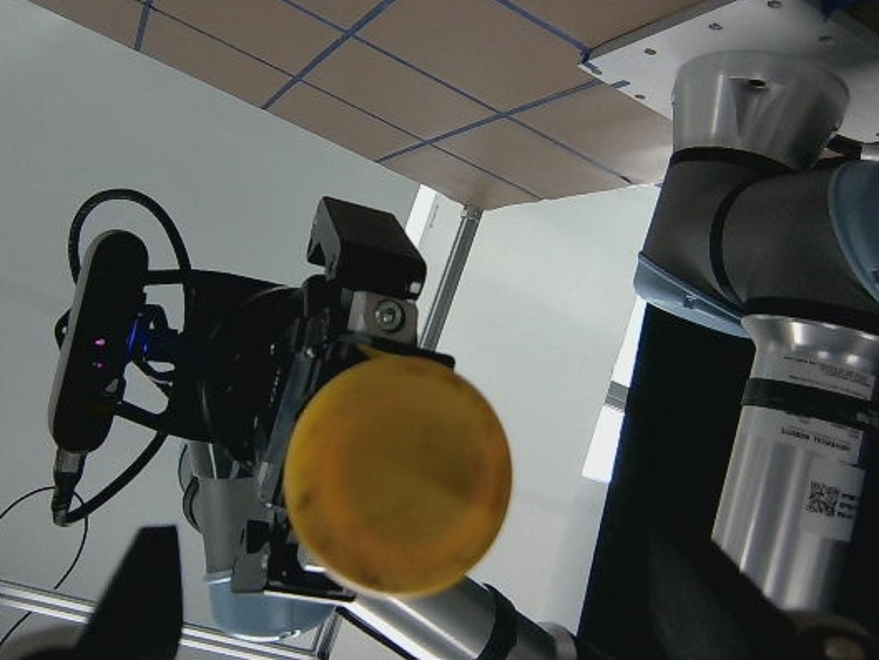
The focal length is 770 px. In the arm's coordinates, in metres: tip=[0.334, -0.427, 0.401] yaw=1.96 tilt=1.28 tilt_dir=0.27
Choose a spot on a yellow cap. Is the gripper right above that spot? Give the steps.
Yellow cap: pixel (396, 467)
Spot straight below the gripper: above the picture
Offset right in the picture ≈ -0.009 m
Offset up in the picture ≈ 0.024 m (as if seen from straight overhead; perspective puts the point's pixel below the landing spot)
Picture right, in the arm's axes = (cos(yaw), sin(yaw)) = (cos(1.96), sin(1.96)) = (-0.379, 0.925)
Picture up, in the arm's axes = (-sin(yaw), cos(yaw)) = (-0.925, -0.379)
Move = offset right · picture right + offset up · picture up = -0.009 · (-0.379, 0.925) + 0.024 · (-0.925, -0.379) = (-0.019, -0.017) m
Target = tip + move = (0.334, -0.427) + (-0.019, -0.017) = (0.315, -0.444) m
Distance to move = √((-0.019)² + (-0.017)²) = 0.025 m
Lined up (within 0.02 m)? 0.025 ≥ 0.02, so no
